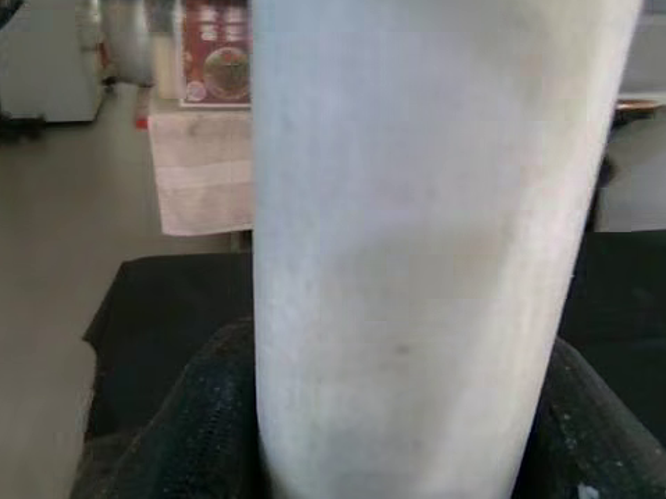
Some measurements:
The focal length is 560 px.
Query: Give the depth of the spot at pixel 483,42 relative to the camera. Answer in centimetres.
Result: around 5.1 centimetres
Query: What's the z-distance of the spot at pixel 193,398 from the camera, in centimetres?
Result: around 6.7 centimetres
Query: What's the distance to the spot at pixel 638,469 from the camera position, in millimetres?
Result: around 60 millimetres
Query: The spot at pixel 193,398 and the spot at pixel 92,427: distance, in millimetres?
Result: around 296 millimetres
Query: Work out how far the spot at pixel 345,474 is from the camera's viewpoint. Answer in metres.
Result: around 0.061 metres
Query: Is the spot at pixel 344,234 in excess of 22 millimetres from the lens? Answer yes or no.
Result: yes
